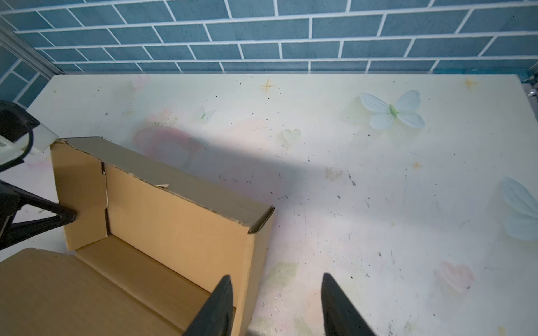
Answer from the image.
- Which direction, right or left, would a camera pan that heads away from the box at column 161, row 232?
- Right
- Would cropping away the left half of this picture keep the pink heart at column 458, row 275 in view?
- Yes
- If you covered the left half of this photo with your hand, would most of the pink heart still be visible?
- Yes
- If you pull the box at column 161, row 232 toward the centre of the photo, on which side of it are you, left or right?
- Right
